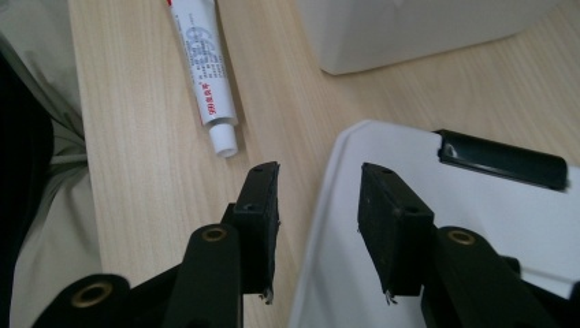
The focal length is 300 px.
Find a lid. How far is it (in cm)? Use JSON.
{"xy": [222, 133], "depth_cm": 17.4}
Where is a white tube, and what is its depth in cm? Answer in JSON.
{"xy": [199, 40], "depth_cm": 19.2}
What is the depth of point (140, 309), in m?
0.06
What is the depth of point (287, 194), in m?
0.18
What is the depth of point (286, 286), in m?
0.17
